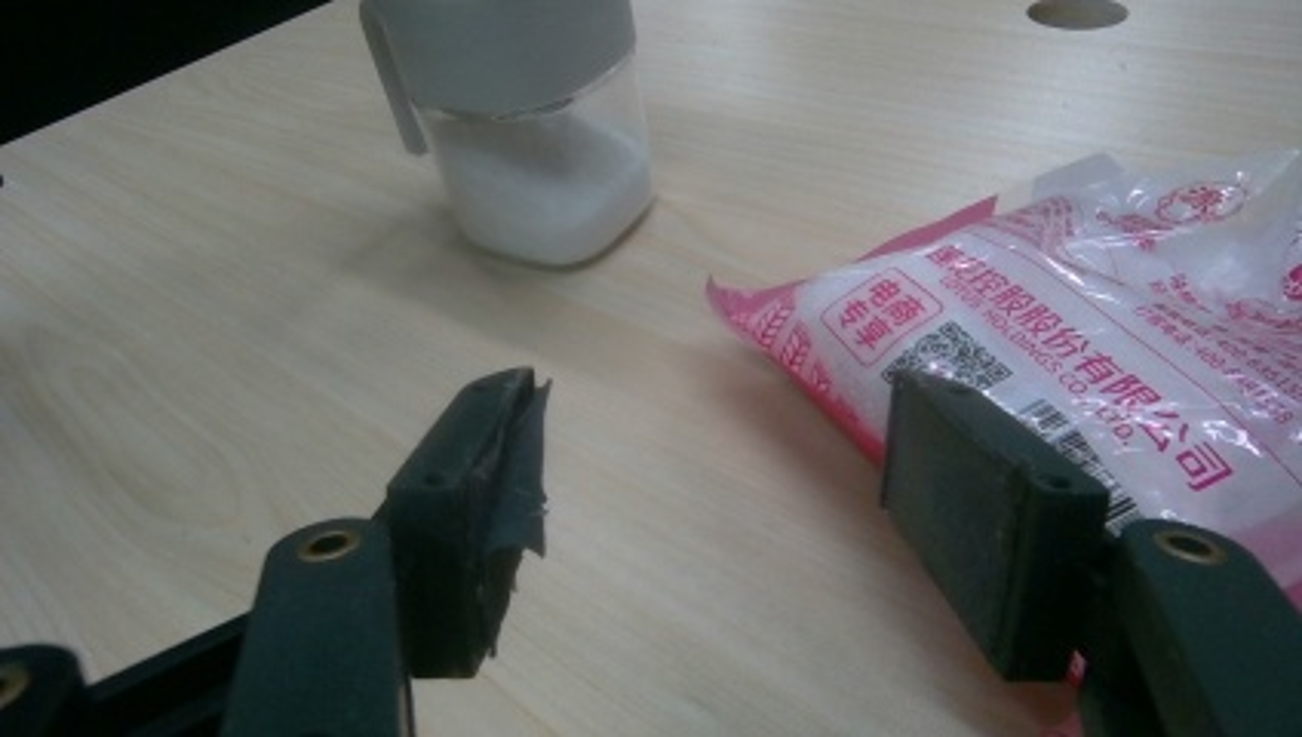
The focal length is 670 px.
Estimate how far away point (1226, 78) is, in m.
0.304
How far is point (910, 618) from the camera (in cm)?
15.8
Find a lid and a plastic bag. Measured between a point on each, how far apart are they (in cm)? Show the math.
Lid: at (495, 56), depth ≈ 20.3 cm
Plastic bag: at (1100, 302), depth ≈ 14.7 cm
Gap across the image ≈ 16.8 cm
Depth gap = 20.3 - 14.7 = 5.6 cm
Distance = √(gap across the image² + depth gap²) = √(16.8² + 5.6²) = 17.7 cm
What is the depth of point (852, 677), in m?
0.151
